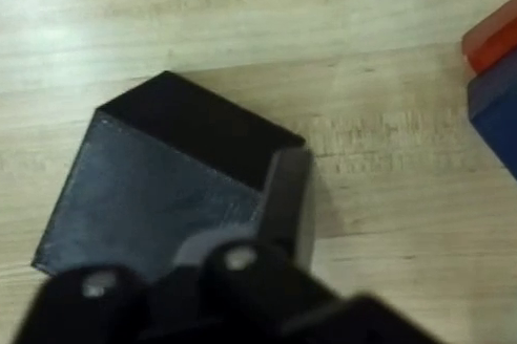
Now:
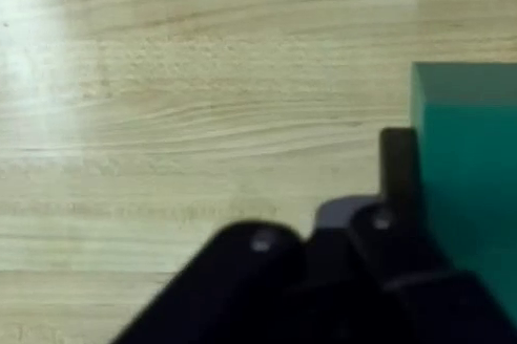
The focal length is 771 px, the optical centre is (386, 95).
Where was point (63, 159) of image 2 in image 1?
out of view
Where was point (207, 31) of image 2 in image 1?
out of view
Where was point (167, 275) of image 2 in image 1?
[141, 80]
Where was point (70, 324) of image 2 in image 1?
[50, 146]
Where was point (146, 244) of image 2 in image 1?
[116, 49]
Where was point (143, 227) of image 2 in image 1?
[110, 30]
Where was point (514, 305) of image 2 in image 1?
moved
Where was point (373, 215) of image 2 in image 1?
on the gripper
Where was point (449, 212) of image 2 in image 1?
moved
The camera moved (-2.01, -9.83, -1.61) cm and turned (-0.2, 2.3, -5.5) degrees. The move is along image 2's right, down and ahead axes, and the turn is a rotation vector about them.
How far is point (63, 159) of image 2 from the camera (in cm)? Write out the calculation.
Match in image 1: out of view, so can't triangulate
Estimated depth ≈ 33.6 cm
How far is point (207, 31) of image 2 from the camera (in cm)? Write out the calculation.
Match in image 1: out of view, so can't triangulate
Estimated depth ≈ 31.8 cm
